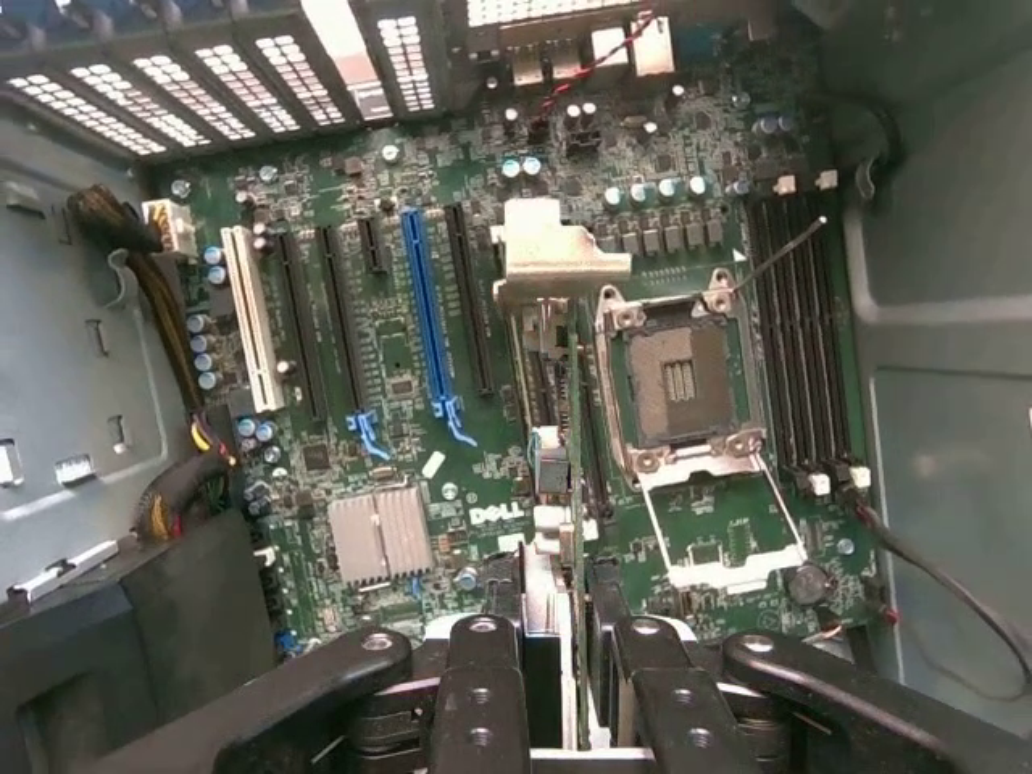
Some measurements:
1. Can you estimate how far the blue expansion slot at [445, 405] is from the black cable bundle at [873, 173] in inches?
8.8
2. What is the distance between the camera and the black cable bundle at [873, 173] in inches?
11.3
